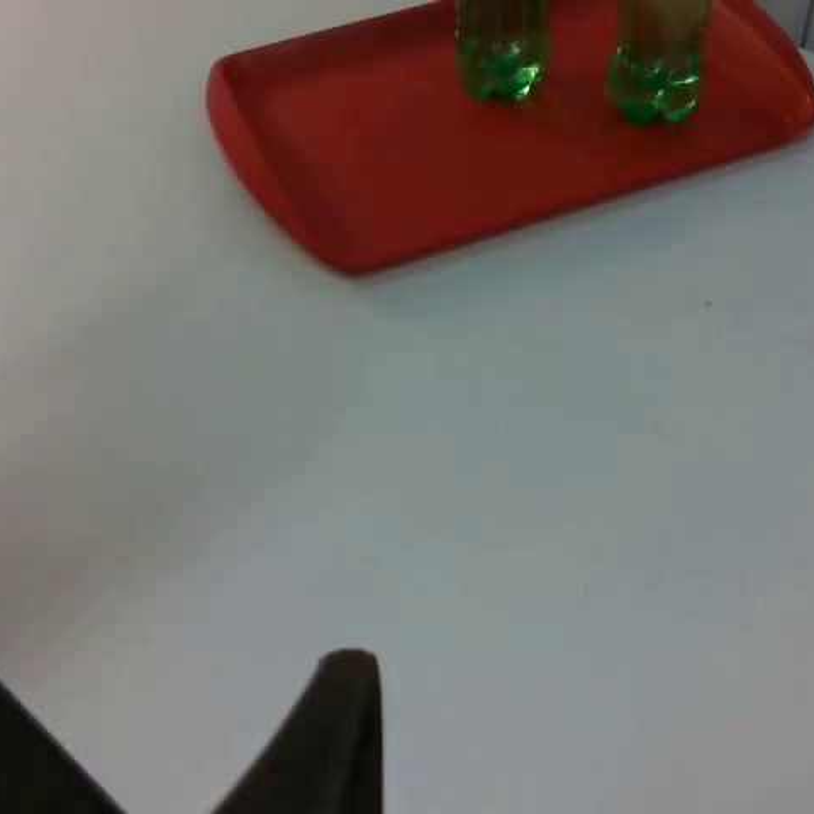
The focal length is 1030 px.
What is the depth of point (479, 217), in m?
0.62
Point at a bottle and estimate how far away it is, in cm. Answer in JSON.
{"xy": [501, 33], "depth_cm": 67.6}
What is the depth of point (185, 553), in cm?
47.5
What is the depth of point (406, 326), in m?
0.57
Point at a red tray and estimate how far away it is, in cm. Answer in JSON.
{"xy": [350, 128], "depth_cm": 69.5}
